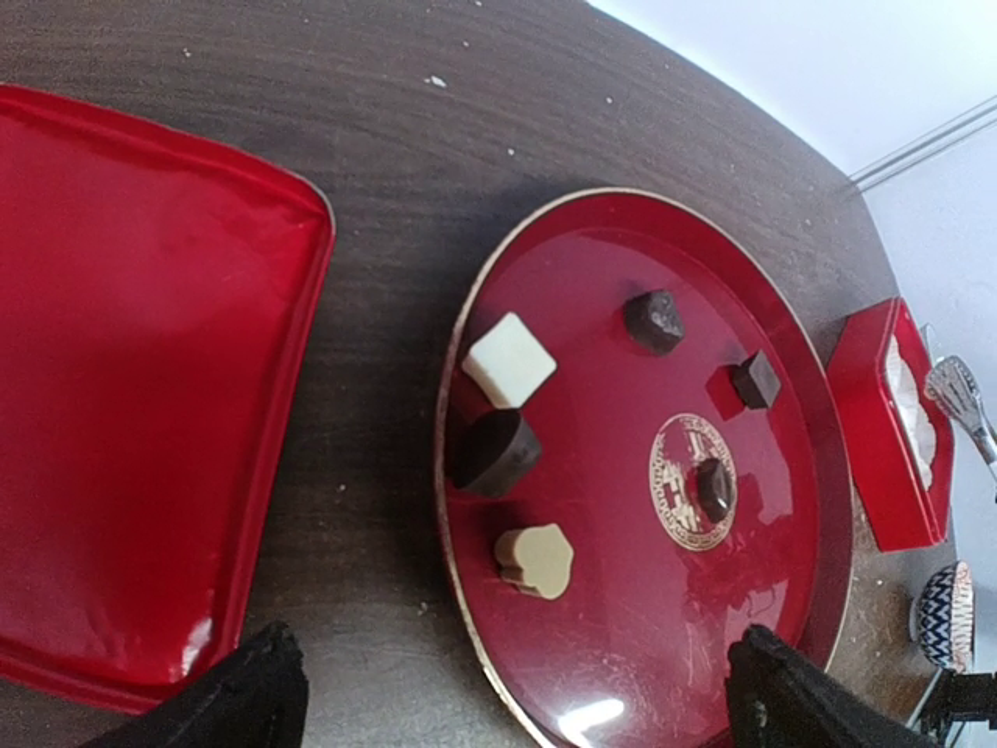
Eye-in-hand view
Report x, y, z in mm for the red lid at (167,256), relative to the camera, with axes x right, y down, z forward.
-117, -45, 148

